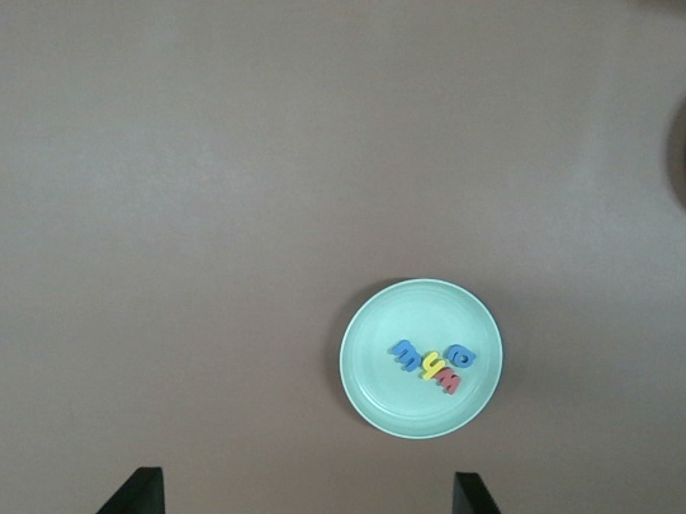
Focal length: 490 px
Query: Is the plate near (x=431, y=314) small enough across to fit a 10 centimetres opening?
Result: no
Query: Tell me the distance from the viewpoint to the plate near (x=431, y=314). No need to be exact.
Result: 24 inches
